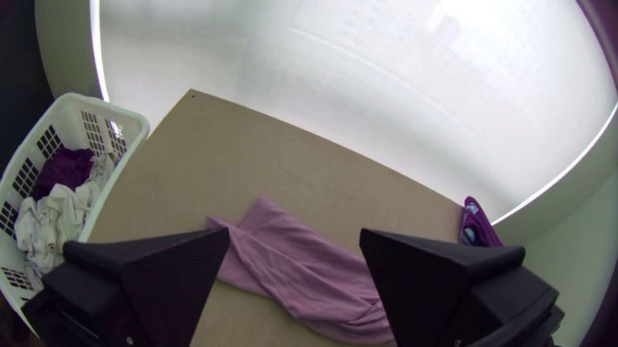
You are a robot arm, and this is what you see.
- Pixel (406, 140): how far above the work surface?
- ~0.080 metres.
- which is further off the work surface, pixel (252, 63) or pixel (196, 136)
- Pixel (252, 63).
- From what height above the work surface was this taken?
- ~0.359 metres.
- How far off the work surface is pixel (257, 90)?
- ~0.040 metres.
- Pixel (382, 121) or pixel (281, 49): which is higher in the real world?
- Pixel (281, 49).
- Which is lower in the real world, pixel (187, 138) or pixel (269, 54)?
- Pixel (187, 138).
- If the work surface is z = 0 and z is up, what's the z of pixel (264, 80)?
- ~0.073 metres.
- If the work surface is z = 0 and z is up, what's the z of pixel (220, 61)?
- ~0.089 metres.
